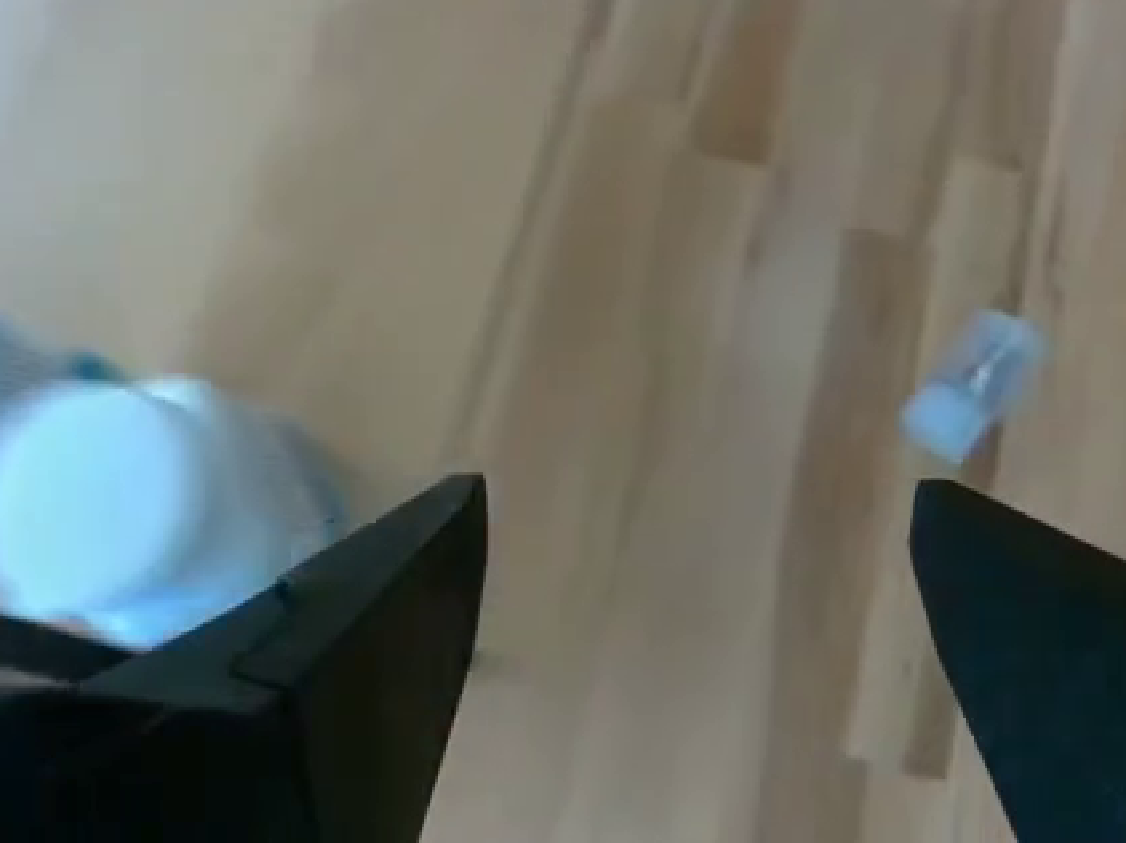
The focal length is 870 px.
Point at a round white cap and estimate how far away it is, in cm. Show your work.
Location: (89, 484)
Opposite edges: (63, 384), (110, 603)
Size in the image = √((110 - 63)² + (603 - 384)²) = 224 px
True size ≈ 3.9 cm
Depth = focal length × true size / size in the image = 870 × 3.9 / 224 = 15.1 cm
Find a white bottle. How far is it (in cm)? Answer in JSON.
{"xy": [148, 497], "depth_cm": 14.3}
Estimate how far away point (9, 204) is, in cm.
24.8
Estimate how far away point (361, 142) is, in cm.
25.5
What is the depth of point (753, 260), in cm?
40.7
